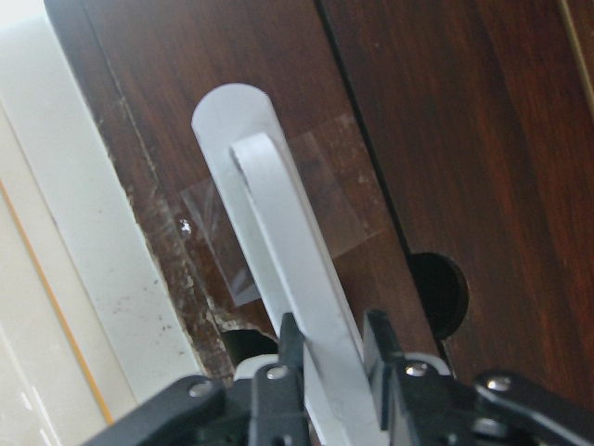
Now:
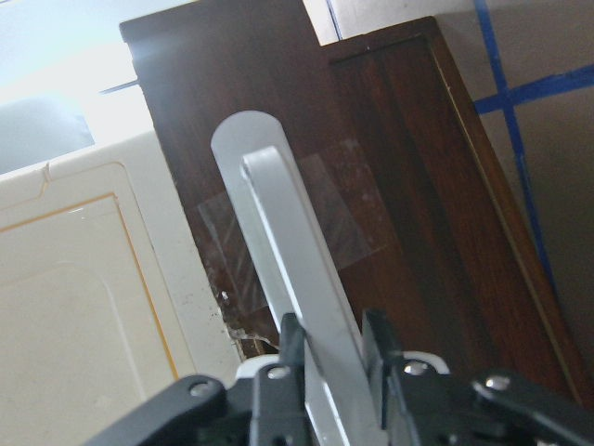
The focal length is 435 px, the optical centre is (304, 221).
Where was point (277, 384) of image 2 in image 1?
on the gripper
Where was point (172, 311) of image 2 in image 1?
[96, 325]
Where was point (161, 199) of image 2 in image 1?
[62, 139]
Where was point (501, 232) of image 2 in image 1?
out of view
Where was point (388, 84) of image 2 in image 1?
out of view
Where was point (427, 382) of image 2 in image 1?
on the gripper
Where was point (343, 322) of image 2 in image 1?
moved
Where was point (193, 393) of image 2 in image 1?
on the gripper
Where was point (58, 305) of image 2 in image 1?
out of view
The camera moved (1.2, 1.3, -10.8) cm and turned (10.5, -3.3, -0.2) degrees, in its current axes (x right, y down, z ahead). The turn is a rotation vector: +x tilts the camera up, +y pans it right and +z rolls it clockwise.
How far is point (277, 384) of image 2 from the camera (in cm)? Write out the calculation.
Match in image 1: it moves with the camera, so can't triangulate
Estimated depth ≈ 10.3 cm
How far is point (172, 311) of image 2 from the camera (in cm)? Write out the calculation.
Match in image 1: (96, 325)
Lens distortion: small
With the camera's turn undone = (96, 325) rotated by (-10.5, 3.3, 0.2) degrees = (114, 409)
Shift in y = 409 - 311 = 98 px
Pixels from centre = 409 - 221 = 188 px
Depth = (focal length × move down - pixels from centre × move ahead) / shift = (435 × 1.3 - 188 × (-10.8)) / 98 = (565.5 - (-2030.4)) / 98 = 2595.9 / 98 = 26.5 cm
